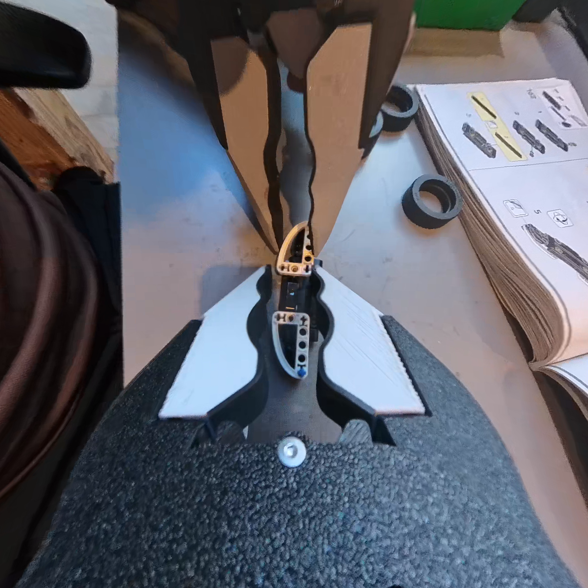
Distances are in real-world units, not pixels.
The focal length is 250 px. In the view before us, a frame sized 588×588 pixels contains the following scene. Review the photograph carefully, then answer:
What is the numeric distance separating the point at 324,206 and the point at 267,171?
1.42 inches

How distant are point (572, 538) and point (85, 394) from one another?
361 millimetres

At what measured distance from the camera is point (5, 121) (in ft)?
1.845

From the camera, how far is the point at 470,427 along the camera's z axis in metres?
0.060

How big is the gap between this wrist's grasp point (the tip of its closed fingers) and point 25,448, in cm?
22.8

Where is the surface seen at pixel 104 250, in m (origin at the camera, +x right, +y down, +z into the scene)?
(-0.198, -0.046, 0.258)

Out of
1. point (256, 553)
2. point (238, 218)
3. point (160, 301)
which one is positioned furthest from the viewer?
point (238, 218)

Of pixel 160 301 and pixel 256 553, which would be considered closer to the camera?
pixel 256 553

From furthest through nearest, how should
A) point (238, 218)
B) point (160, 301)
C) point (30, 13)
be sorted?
point (30, 13), point (238, 218), point (160, 301)

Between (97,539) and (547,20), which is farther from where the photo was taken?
(547,20)

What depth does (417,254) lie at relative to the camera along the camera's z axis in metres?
0.192

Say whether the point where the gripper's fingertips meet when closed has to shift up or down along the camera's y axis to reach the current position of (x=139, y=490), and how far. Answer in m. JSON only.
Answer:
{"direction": "down", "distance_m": 0.050}

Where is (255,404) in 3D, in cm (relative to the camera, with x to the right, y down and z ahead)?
(-1.1, 3.2, 7.2)

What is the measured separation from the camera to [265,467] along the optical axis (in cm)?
4.9

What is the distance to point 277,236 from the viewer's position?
0.157 meters

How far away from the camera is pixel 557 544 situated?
14.9 centimetres

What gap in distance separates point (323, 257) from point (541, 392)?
0.181m

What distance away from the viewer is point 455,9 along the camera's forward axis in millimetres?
254

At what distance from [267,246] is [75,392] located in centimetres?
20.0

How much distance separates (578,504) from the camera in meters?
0.157

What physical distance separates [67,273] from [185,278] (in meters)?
0.125

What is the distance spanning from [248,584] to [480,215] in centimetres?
23.8

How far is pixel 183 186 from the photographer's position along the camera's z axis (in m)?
0.183

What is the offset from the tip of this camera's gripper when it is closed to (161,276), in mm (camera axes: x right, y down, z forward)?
(-87, 2, 11)

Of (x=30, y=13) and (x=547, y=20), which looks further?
(x=547, y=20)

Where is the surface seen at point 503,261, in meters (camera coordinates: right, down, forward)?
(0.152, -0.024, 0.180)

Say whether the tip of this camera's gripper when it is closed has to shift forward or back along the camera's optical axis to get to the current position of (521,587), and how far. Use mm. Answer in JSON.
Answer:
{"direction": "back", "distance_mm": 116}
